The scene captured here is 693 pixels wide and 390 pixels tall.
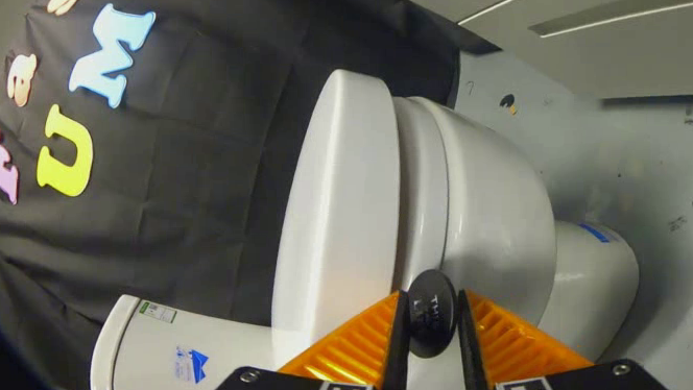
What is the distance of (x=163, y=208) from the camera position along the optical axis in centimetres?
97.2

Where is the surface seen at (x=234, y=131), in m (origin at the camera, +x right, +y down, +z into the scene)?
(-0.348, -0.203, 0.986)

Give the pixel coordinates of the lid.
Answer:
(333, 212)

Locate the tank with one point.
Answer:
[176, 368]

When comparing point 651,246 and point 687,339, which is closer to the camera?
point 687,339

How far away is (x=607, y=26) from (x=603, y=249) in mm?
300

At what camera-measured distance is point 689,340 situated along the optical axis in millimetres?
235

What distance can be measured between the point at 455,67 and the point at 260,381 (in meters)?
1.205

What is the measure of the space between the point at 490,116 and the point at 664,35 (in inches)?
23.39

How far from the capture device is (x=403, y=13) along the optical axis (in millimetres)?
981

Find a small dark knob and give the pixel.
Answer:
[432,312]

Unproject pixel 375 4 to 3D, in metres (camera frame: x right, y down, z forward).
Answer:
(0.058, -0.721, 0.978)

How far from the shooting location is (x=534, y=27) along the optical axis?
1.009ft

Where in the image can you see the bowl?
(491, 212)

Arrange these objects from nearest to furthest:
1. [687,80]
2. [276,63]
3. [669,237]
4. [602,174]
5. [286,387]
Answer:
[286,387]
[687,80]
[669,237]
[602,174]
[276,63]

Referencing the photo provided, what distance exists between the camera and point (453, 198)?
172 mm

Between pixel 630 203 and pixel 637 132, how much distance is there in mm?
135

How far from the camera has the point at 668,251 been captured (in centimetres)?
30.7

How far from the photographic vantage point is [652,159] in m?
0.353

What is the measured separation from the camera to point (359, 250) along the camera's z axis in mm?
159

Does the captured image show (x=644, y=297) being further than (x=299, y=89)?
No
